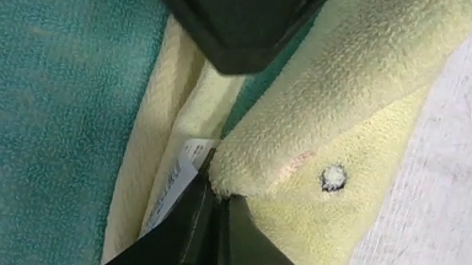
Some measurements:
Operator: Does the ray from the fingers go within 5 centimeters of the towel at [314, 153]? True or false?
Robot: True
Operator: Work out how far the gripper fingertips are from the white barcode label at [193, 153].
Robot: The separation between the fingertips and the white barcode label at [193, 153] measures 2.2 centimeters.
